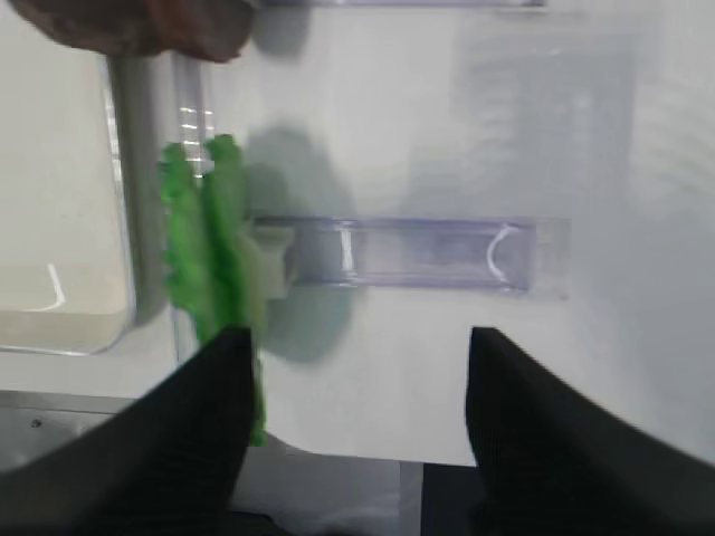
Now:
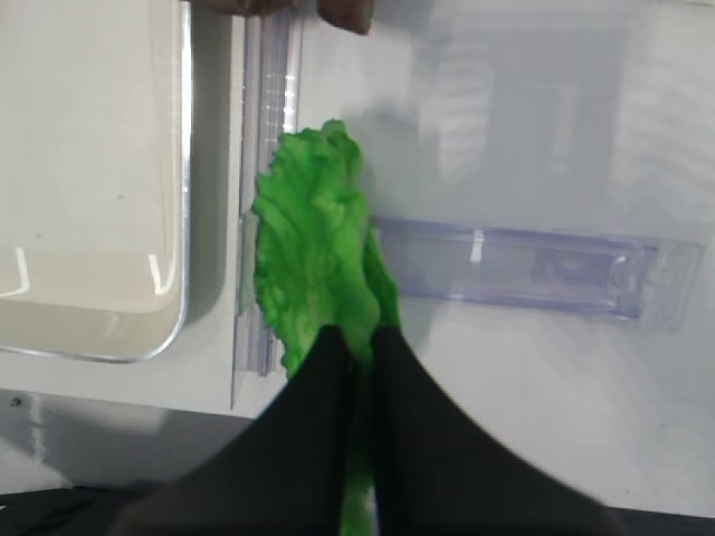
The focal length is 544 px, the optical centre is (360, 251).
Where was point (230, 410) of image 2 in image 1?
hidden
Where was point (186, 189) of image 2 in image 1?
[118, 203]
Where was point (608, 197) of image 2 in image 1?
[482, 184]
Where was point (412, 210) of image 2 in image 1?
[318, 209]
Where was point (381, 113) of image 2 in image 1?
[280, 128]
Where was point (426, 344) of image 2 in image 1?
[347, 327]
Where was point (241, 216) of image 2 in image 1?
hidden
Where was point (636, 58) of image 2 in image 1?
[485, 62]
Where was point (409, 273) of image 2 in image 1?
[323, 264]
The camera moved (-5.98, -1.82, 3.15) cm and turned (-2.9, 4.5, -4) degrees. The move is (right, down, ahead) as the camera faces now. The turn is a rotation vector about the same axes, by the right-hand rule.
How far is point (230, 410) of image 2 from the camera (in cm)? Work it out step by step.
Match in image 1: hidden, so can't triangulate
Estimated depth ≈ 26.1 cm
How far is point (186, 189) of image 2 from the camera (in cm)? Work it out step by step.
Match in image 1: (118, 203)
Lens distortion: small
With the camera's turn undone = (118, 203) rotated by (2.9, -4.5, 4) degrees = (68, 154)
Shift in x = 68 − 186 = -118 px
Pixels from centre = 68 − 360 = -292 px
Depth = (focal length × move right − pixels from centre × move ahead) / shift = (544 × (-5.98) − (-292) × 3.15) / (-118) = (-3253.12 − (-919.8)) / (-118) = -2333.32 / (-118) = 19.8 cm
